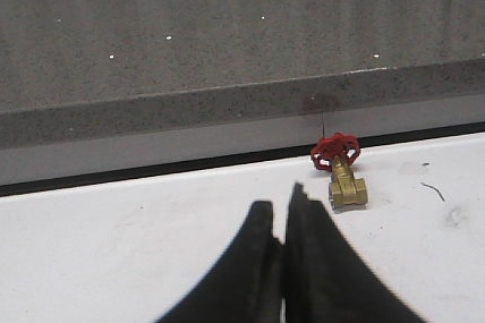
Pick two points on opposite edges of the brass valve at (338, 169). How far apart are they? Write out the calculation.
Actual size ≈ 7.2 cm
Edges: (332, 136), (345, 205)
Size in the image = sqrt((345 - 332)^2 + (205 - 136)^2) = 70 px
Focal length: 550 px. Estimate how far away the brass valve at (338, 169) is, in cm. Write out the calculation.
Depth = focal length * actual size / size in the image = 550 * 7.2 / 70 = 56.6 cm
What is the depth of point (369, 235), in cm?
49.6
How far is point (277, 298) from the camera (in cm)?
9.3
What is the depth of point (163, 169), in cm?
60.6
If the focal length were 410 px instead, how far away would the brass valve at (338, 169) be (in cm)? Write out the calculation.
Depth = focal length * actual size / size in the image = 410 * 7.2 / 70 = 42.2 cm
